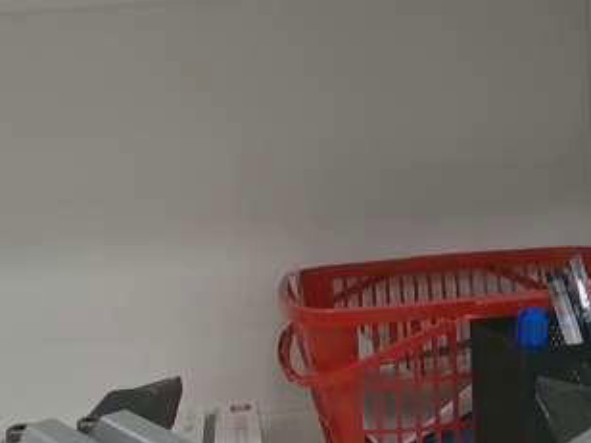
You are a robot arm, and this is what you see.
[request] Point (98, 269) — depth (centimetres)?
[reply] Approximately 59.1 cm
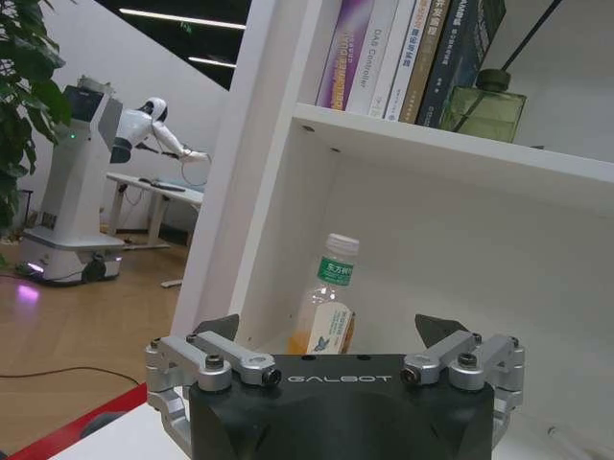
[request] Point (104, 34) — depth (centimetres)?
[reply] Approximately 351.6 cm
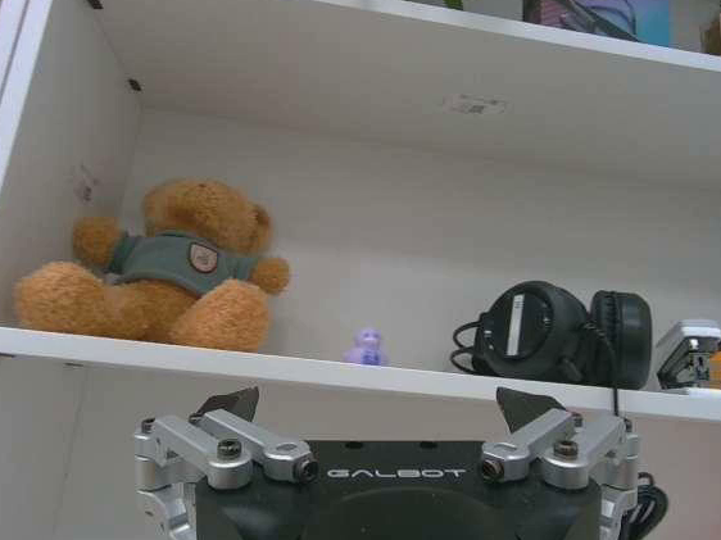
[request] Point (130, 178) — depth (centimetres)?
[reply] Approximately 64.4 cm
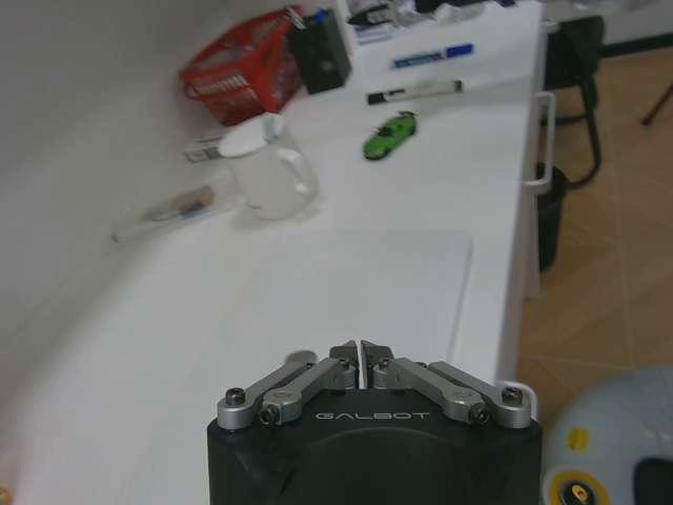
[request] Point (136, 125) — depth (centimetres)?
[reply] Approximately 72.8 cm
